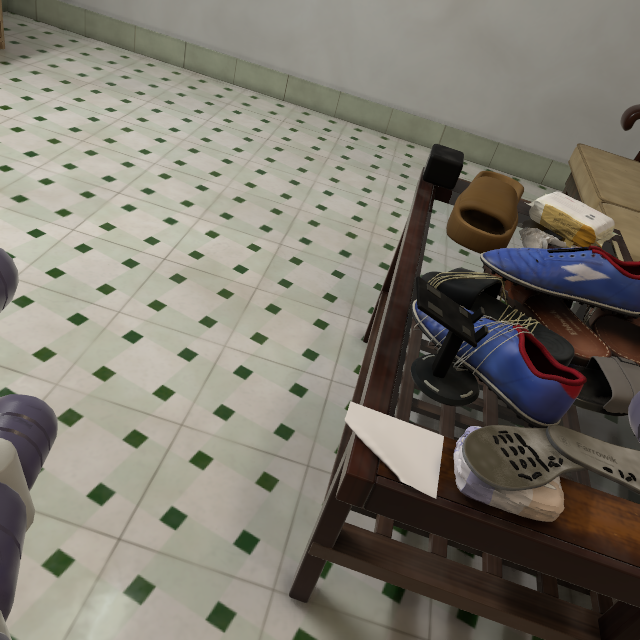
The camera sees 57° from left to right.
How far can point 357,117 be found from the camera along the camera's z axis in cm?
269.4

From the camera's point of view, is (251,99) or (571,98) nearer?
(571,98)

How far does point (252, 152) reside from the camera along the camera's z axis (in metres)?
2.178

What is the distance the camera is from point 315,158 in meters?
2.277

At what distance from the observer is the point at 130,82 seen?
2445 mm

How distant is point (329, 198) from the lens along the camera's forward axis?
79.76 inches

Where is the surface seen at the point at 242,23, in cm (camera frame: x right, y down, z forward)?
(-34.4, -131.6, 259.0)

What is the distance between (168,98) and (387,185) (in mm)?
983

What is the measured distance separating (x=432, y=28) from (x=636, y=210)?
4.407ft

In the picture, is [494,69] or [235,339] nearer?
[235,339]

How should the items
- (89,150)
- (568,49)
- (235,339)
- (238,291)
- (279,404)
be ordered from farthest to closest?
(568,49) > (89,150) > (238,291) > (235,339) > (279,404)

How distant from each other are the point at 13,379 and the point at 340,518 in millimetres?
702

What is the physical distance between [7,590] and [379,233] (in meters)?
1.817

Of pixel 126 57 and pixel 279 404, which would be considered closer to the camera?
pixel 279 404

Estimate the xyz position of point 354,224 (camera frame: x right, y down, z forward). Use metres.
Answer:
(0.113, -0.314, 1.917)

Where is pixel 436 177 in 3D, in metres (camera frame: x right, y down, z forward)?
(0.239, -0.293, 1.199)

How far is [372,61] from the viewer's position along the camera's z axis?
100.55 inches

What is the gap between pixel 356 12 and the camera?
8.078 feet

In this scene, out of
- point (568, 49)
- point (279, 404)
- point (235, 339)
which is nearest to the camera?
point (279, 404)

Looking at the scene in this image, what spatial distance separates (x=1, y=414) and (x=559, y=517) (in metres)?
0.550

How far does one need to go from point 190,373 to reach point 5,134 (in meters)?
1.173

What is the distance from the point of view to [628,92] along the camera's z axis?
2.395 metres

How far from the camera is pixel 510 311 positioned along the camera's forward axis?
0.832 m
